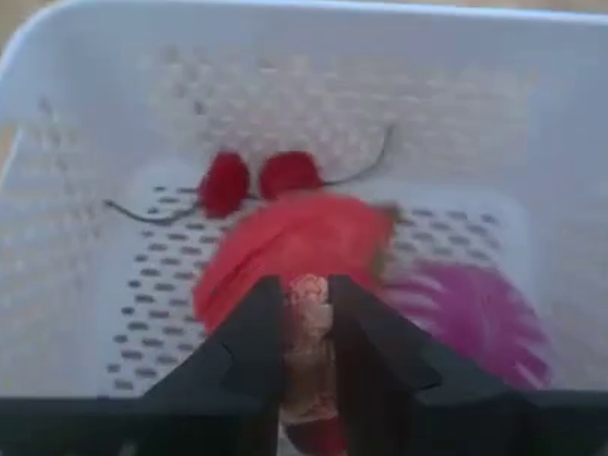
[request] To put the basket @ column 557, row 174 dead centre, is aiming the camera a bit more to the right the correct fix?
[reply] yes
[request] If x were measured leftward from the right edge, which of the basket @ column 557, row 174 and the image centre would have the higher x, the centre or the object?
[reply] the centre
